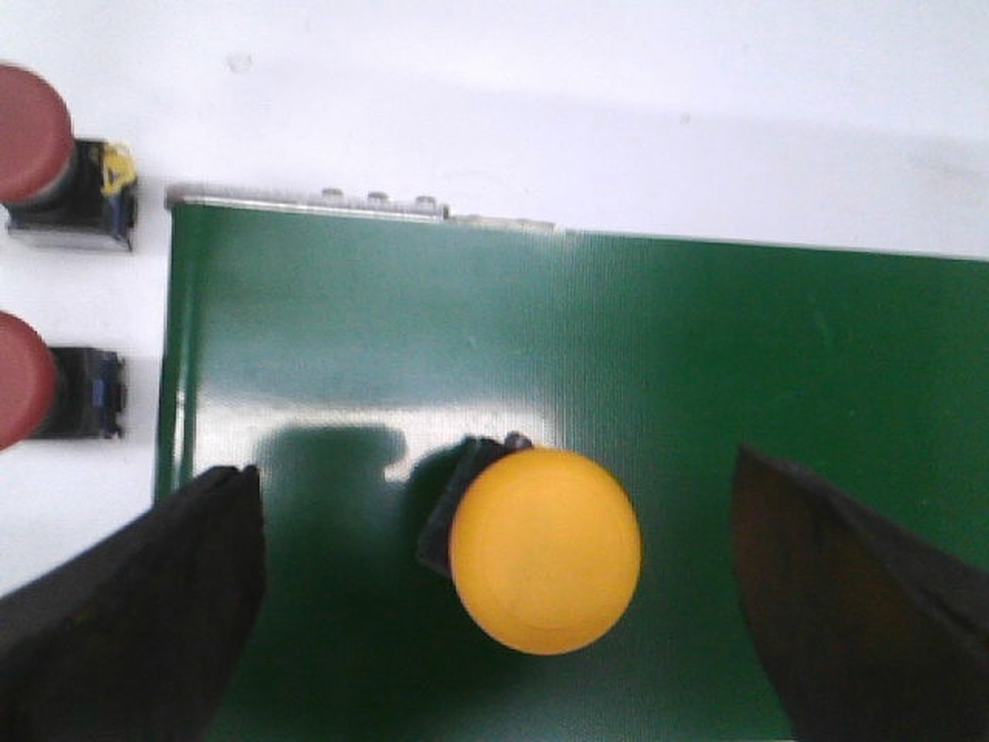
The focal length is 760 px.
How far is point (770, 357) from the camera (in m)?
0.24
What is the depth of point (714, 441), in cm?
23.2
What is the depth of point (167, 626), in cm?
8.3
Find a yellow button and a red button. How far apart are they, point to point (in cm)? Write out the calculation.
Yellow button: at (544, 537), depth ≈ 14.1 cm
Red button: at (25, 356), depth ≈ 19.6 cm
Difference across the image ≈ 13.4 cm
Depth difference = 19.6 - 14.1 = 5.5 cm
Straight-line distance = √(difference across the image² + depth difference²) = √(13.4² + 5.5²) = 14.5 cm
